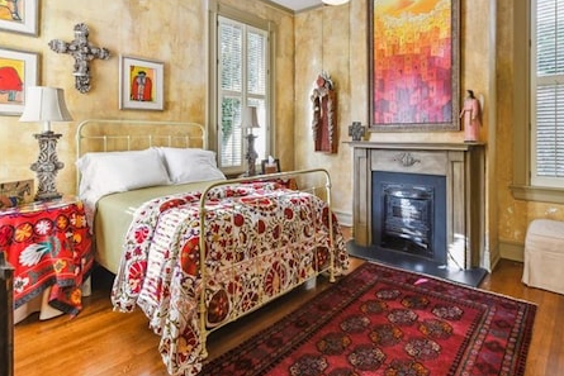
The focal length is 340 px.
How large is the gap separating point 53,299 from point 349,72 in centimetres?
392

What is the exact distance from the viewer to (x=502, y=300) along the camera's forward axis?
2.51 metres

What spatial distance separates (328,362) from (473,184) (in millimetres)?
2179

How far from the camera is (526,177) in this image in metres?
3.12

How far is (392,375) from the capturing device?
1.85m

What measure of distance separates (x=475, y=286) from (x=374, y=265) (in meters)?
0.91

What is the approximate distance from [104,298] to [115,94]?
6.19 feet

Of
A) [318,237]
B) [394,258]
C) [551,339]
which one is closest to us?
[551,339]

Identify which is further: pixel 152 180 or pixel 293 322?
pixel 152 180

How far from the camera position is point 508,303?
8.09ft

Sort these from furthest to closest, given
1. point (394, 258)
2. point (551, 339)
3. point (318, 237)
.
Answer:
point (394, 258) → point (318, 237) → point (551, 339)

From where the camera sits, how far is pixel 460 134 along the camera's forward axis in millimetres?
3154

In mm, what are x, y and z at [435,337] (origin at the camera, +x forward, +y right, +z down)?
(2132, 980, 934)

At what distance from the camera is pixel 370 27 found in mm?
3685

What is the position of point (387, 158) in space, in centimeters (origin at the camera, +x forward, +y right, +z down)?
(358, 117, -33)

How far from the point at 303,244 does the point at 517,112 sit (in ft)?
8.25

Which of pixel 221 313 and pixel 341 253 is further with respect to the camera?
pixel 341 253

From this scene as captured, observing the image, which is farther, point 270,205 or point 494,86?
point 494,86

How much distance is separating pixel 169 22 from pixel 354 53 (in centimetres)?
212

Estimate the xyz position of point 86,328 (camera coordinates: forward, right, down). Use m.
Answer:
(2.51, -1.25, 0.91)

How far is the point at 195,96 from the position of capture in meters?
4.13

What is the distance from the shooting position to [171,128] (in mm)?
3975

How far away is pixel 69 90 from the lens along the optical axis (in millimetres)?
3211
